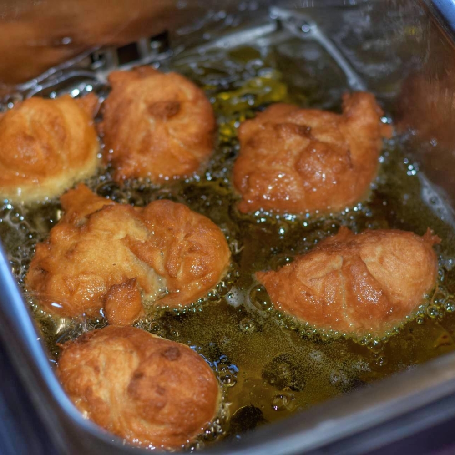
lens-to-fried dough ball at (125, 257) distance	450 mm
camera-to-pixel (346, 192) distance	490 mm
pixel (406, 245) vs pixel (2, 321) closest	pixel (2, 321)
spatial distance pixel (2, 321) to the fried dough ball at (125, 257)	80 mm
